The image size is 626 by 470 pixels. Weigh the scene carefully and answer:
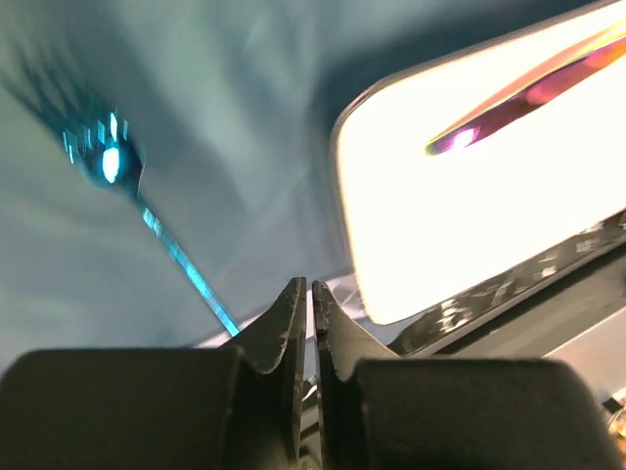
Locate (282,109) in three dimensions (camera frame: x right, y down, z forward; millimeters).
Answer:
(-14, -57, 169)

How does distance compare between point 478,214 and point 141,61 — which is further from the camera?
point 478,214

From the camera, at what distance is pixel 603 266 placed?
0.399 meters

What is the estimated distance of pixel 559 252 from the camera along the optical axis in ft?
1.133

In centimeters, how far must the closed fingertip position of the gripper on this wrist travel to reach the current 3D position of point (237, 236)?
6.6

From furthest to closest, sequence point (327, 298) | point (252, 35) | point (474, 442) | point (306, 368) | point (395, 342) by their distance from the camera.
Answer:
point (395, 342), point (306, 368), point (252, 35), point (327, 298), point (474, 442)

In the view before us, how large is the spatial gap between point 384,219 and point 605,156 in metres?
0.160

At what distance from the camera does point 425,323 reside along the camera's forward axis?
0.324 meters

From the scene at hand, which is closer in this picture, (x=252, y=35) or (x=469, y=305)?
(x=252, y=35)

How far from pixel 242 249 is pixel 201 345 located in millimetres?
72

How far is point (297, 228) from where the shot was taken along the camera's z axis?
0.211 m

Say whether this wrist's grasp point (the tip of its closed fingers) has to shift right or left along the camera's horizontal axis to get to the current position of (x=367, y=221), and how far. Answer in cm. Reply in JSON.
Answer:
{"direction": "right", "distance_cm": 2.9}

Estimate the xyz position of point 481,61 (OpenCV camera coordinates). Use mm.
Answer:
(75, -80, 170)

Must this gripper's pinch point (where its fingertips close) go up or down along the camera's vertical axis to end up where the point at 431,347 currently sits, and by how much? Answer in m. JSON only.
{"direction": "down", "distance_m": 0.081}

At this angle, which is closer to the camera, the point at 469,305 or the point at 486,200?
the point at 486,200

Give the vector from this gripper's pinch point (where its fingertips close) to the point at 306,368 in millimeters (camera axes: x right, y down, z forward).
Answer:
(-4, 79, 138)

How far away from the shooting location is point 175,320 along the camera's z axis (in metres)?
0.214

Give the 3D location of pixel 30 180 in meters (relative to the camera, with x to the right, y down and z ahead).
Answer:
(-0.110, -0.023, 0.147)

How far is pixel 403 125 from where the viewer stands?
18.5 cm

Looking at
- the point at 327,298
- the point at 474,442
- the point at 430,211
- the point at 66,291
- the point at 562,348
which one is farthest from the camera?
the point at 562,348

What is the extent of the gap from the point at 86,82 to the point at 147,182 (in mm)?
44

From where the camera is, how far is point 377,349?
8.1 centimetres

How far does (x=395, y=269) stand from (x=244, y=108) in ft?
0.408

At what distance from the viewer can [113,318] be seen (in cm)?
19.8

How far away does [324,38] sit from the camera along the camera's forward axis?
0.159m

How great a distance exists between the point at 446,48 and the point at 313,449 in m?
0.362

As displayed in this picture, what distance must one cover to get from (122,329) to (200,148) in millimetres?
110
